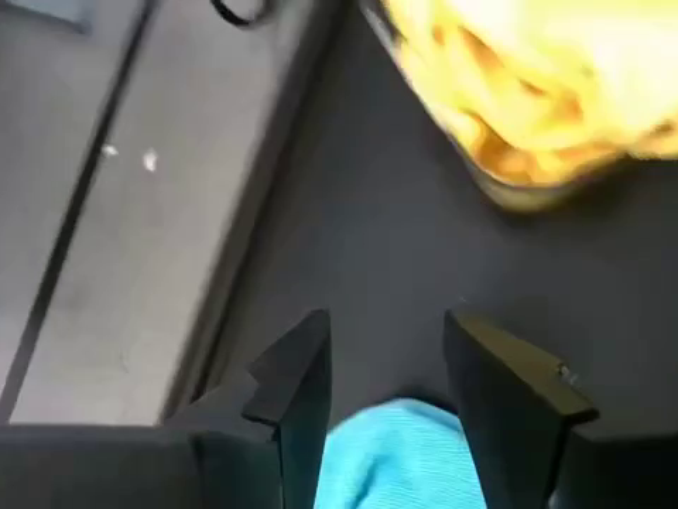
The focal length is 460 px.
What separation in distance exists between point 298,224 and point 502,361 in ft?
0.833

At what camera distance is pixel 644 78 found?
161 millimetres

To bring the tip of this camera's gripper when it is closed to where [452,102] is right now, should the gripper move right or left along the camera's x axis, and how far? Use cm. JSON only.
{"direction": "right", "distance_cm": 3.9}

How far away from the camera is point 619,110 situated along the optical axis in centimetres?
17.4

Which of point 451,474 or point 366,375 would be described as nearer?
point 451,474

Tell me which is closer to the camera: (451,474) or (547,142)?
(547,142)

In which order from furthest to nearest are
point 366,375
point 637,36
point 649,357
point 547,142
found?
point 366,375 > point 649,357 > point 547,142 > point 637,36

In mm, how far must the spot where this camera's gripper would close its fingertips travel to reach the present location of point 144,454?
80

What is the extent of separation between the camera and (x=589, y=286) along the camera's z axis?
256mm

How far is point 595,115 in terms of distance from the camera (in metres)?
0.183

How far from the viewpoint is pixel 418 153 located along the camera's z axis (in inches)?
11.96

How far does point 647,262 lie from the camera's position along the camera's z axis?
0.815 ft

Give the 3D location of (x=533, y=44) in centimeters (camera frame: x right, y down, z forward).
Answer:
(8.1, -8.7, 18.8)

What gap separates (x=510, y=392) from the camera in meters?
0.071

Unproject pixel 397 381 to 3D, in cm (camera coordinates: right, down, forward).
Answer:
(3.7, 7.9, 28.3)

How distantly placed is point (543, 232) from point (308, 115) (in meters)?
0.178

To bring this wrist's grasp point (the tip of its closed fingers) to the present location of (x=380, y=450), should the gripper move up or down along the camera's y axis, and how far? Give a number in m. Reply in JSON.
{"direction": "down", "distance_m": 0.096}

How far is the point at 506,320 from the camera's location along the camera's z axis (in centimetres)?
26.8

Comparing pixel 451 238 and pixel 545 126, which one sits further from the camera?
pixel 451 238

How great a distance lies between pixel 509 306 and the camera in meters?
0.268

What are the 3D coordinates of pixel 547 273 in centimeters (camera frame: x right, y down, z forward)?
(12.2, 1.1, 26.4)

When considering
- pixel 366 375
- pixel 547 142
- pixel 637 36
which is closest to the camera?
pixel 637 36

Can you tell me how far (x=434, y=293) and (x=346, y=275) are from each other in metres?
0.059

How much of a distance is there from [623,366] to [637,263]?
0.189ft

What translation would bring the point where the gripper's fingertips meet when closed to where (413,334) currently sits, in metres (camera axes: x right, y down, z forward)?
(0.034, 0.030, 0.175)

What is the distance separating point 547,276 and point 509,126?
0.355 ft
